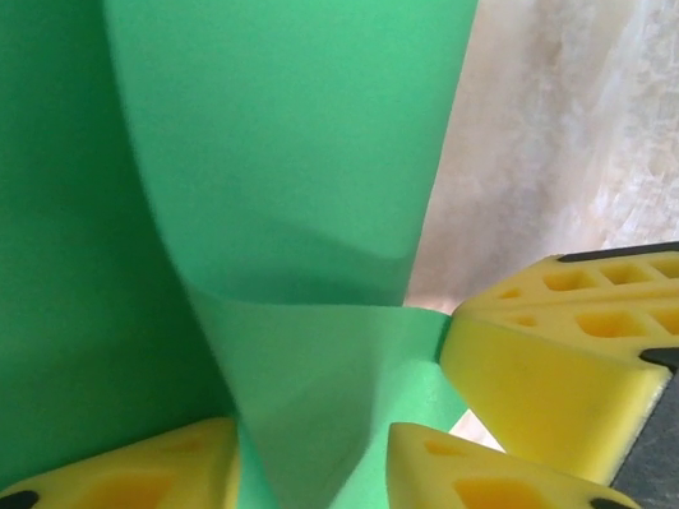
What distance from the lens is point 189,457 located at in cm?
7.2

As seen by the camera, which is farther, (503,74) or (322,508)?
(503,74)

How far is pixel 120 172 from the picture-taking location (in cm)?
6.8

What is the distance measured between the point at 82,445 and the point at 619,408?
0.082 metres

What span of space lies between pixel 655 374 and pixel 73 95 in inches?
3.50

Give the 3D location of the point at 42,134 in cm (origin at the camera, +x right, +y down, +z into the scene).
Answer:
(-3.7, -1.5, 6.0)

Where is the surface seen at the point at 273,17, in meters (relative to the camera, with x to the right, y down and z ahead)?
(-0.011, -0.038, 0.081)

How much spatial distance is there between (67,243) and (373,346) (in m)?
0.068

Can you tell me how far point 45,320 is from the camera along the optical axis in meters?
0.065

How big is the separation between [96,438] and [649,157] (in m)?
0.291

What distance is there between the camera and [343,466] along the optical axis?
118 mm

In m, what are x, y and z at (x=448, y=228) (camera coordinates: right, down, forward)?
(0.029, -0.007, 0.137)

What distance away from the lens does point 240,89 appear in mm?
80

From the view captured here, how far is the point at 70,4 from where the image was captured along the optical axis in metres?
0.059

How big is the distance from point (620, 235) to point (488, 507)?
0.765ft

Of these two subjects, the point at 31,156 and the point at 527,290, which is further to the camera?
the point at 527,290

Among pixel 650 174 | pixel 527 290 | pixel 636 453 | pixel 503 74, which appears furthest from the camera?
pixel 650 174

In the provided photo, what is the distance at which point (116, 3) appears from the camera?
2.47 inches

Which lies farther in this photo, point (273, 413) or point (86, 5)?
point (273, 413)

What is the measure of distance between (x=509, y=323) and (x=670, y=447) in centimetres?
3.2

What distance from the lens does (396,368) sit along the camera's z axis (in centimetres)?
12.0

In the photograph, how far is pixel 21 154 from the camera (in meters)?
0.059

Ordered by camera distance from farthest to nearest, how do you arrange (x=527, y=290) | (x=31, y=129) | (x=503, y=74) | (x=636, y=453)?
(x=503, y=74) > (x=527, y=290) > (x=636, y=453) > (x=31, y=129)
